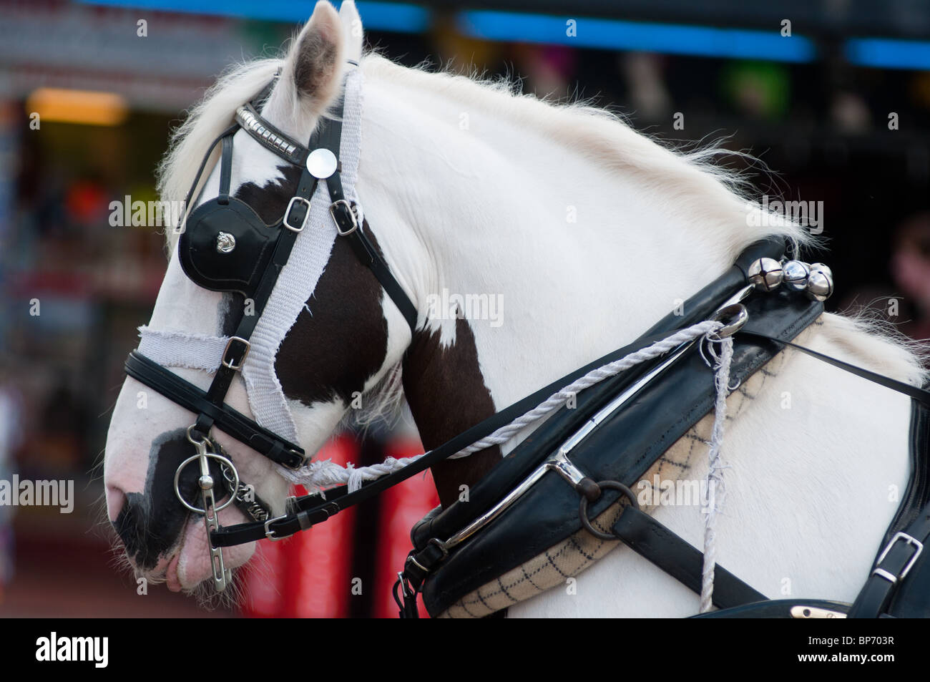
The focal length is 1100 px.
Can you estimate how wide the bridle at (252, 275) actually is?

About 25.4cm.

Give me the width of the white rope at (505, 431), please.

1.3cm, roughly.

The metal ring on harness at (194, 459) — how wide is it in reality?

Probably around 6.9cm.

